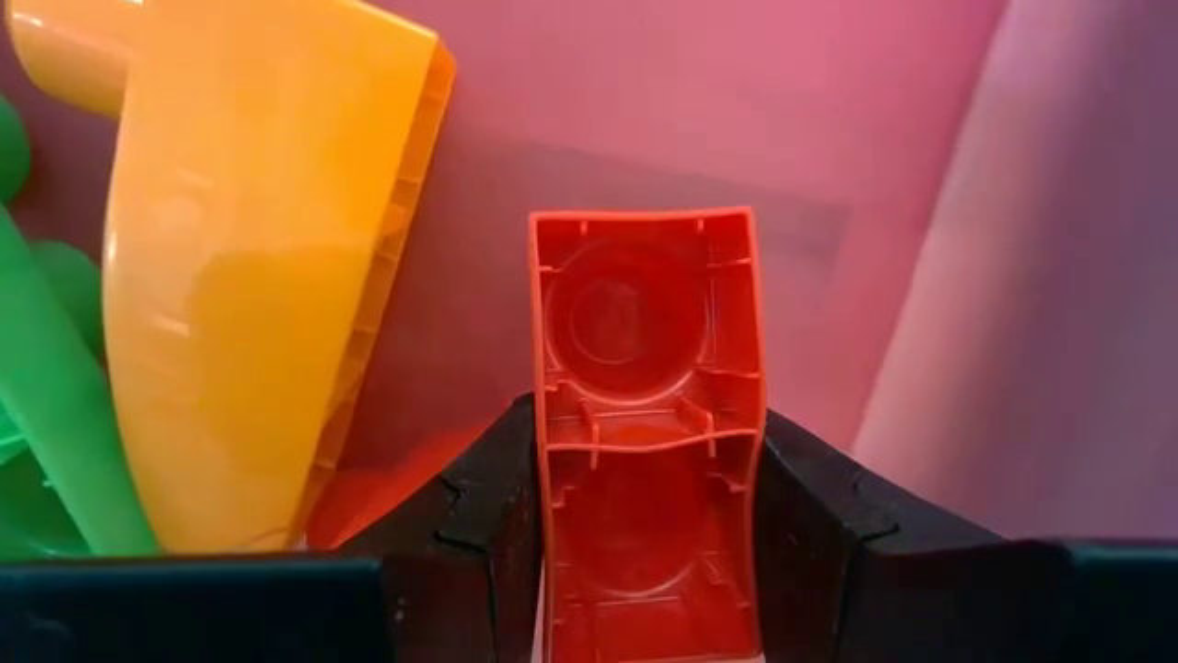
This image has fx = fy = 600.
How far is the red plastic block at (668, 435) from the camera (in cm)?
8.6
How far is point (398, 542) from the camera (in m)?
0.059
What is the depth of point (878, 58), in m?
0.128
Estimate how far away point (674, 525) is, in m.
0.095
